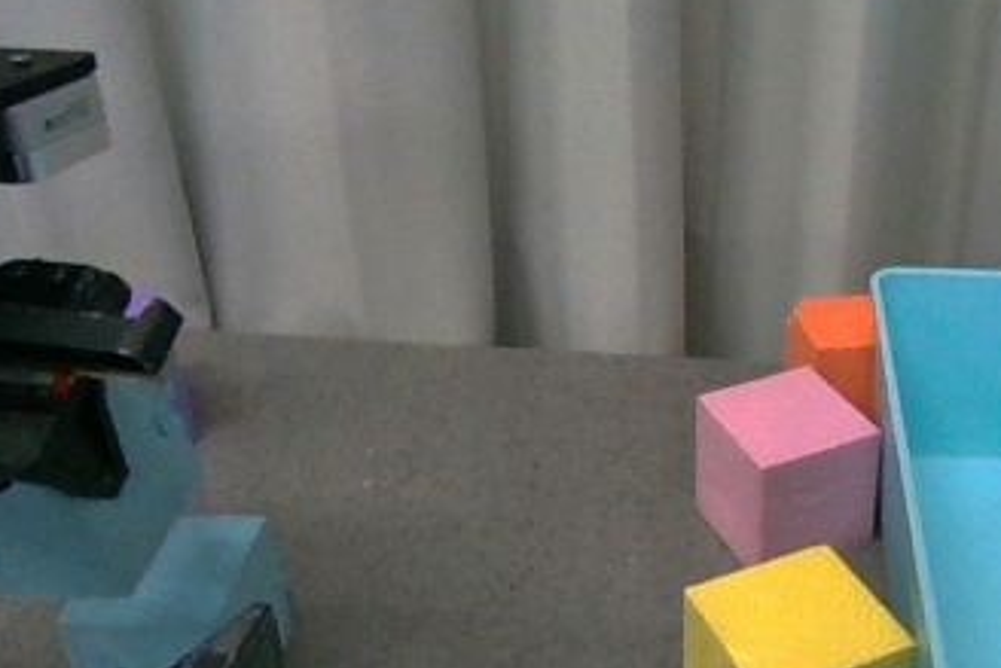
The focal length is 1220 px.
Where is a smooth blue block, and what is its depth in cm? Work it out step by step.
Location: (218, 565)
Edges: (68, 650), (279, 561)
Size in the image = sqrt((279 - 68)**2 + (650 - 561)**2) = 229 px
Real size ~ 8.0 cm
Depth = focal length * real size / size in the image = 1220 * 8.0 / 229 = 42.6 cm
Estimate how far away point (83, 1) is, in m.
0.604
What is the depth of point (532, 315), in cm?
73.1
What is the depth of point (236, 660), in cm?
9.2
